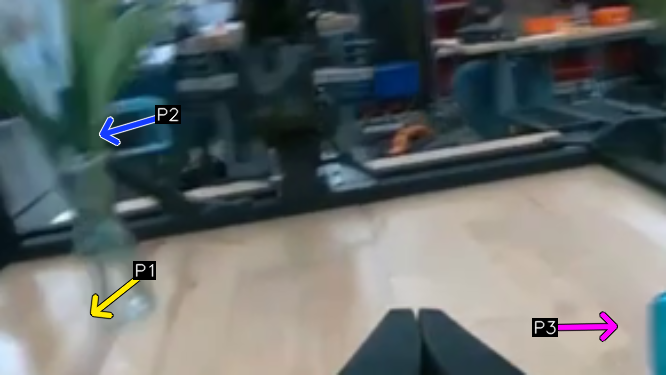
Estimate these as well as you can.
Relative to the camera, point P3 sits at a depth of sixteen inches.
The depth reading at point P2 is twenty inches.
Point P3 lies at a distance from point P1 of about seventeen inches.
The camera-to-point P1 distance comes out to twenty-two inches.
